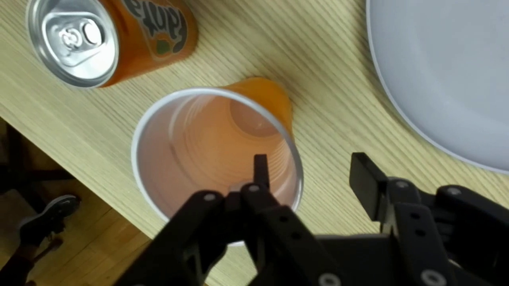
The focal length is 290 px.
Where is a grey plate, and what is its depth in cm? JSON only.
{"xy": [445, 79], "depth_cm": 21.2}
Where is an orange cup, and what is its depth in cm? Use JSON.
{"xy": [206, 138], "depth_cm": 21.2}
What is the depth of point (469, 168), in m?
0.238
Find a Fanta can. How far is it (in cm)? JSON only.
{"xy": [119, 44], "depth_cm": 15.0}
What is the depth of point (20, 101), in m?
0.309
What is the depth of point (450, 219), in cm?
11.7
